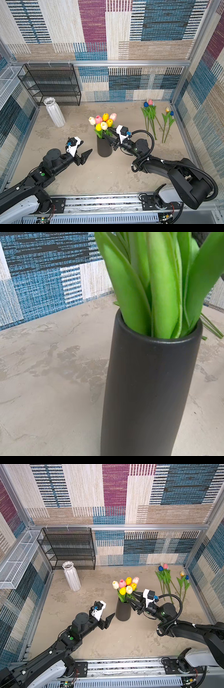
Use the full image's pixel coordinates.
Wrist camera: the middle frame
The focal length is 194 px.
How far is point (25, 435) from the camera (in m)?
0.303
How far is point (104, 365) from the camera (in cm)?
43.3
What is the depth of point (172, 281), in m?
0.118
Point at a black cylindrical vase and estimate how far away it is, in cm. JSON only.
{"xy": [149, 400], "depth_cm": 16.0}
